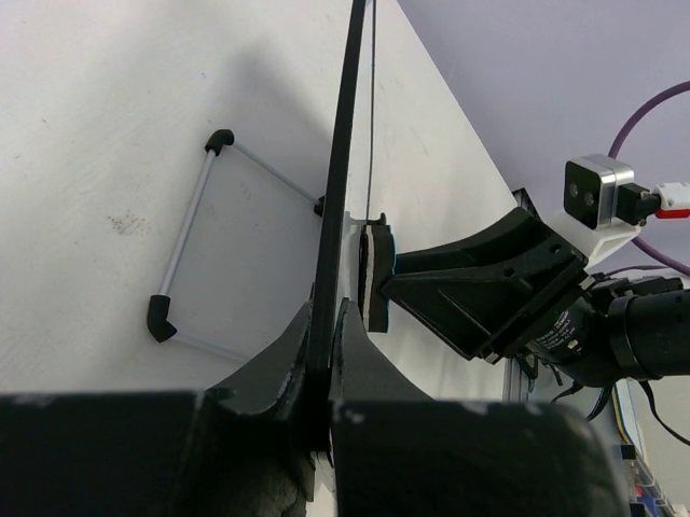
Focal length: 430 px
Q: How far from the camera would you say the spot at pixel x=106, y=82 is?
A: 0.249 meters
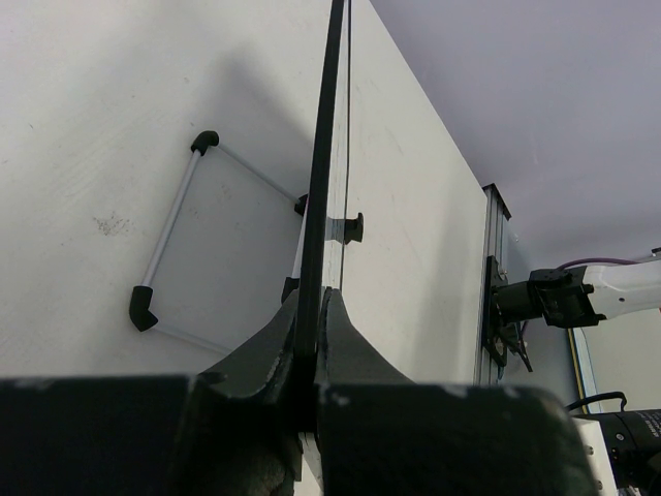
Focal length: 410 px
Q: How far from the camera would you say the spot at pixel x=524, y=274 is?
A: 0.888 meters
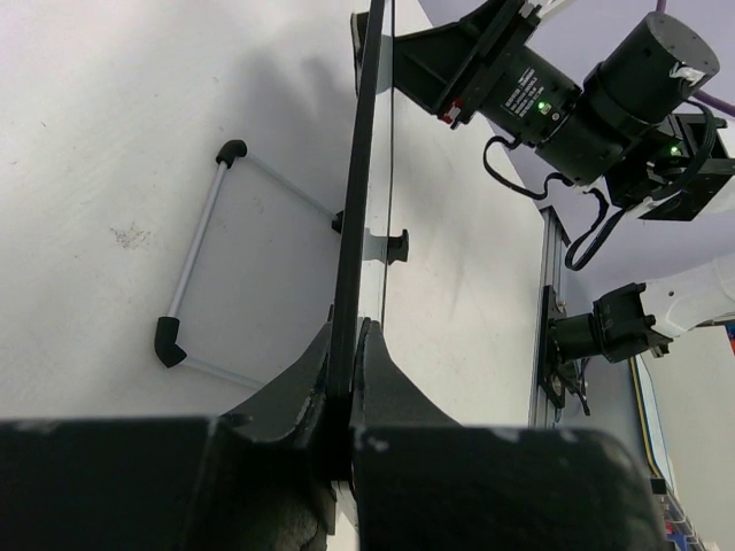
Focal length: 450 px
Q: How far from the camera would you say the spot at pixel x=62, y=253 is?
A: 0.206 meters
